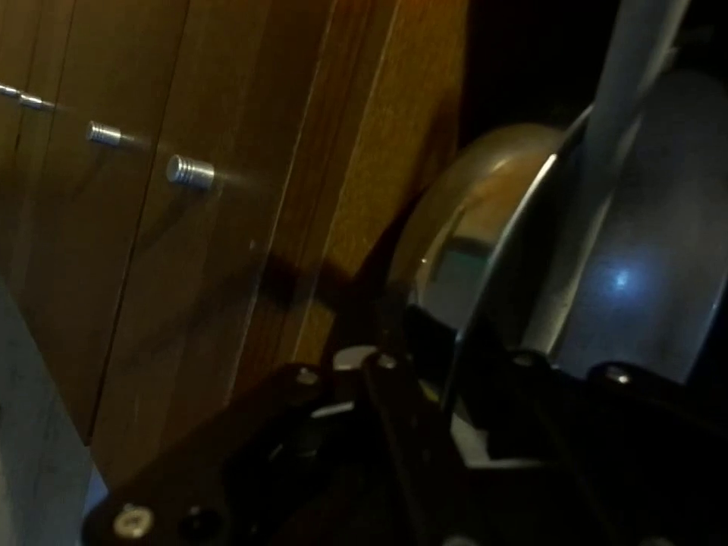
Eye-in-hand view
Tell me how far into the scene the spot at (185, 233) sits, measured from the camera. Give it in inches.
10.1
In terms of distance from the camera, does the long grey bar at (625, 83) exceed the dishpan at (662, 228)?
Nope
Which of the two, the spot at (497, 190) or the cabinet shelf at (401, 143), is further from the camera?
cabinet shelf at (401, 143)
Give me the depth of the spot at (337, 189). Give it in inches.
8.0
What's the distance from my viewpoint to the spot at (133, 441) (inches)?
10.8
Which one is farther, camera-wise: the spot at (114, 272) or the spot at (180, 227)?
spot at (114, 272)
